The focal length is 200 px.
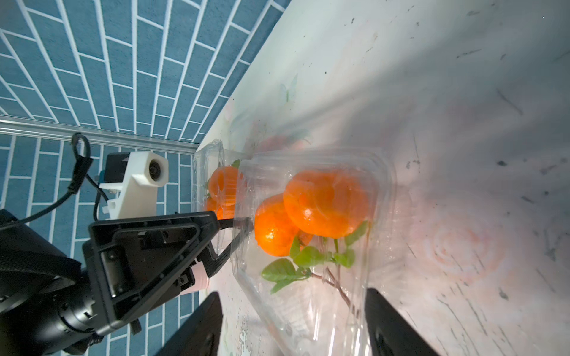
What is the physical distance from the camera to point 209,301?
8.5cm

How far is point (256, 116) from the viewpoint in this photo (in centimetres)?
35.0

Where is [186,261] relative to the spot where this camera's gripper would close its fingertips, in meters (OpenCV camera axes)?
(-0.074, 0.002, 0.049)

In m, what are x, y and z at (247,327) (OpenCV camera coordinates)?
(-0.071, 0.233, 0.348)

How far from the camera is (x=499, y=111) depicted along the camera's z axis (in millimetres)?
112

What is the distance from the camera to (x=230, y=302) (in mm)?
415

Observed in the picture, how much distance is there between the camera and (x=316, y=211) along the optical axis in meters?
0.148

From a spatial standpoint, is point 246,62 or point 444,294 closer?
point 444,294

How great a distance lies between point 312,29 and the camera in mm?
242

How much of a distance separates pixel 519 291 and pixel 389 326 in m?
0.090

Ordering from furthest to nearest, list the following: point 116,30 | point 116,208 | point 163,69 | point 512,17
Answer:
point 163,69
point 116,30
point 116,208
point 512,17

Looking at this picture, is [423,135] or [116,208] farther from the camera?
[116,208]

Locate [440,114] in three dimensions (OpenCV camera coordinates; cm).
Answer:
(10.2, -4.4, 13.4)

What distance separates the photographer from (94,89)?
0.433m

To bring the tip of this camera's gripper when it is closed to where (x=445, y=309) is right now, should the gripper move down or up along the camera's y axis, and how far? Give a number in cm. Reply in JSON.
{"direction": "down", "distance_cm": 2.4}

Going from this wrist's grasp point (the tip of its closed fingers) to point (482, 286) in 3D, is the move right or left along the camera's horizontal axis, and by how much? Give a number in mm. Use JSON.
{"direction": "right", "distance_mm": 111}

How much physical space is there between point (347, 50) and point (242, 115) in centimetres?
24.7

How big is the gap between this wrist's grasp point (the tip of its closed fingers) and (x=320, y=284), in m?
0.120

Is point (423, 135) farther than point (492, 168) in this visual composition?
Yes

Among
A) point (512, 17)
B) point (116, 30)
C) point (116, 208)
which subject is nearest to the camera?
point (512, 17)

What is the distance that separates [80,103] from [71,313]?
0.517 m

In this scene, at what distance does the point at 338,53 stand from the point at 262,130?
6.37 inches

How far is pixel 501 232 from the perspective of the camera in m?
0.109

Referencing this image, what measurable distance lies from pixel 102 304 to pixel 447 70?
258 millimetres

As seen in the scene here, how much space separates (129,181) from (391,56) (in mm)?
253

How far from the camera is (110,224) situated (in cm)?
13.2

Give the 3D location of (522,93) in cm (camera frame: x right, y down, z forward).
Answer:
(12.4, -4.5, 10.5)
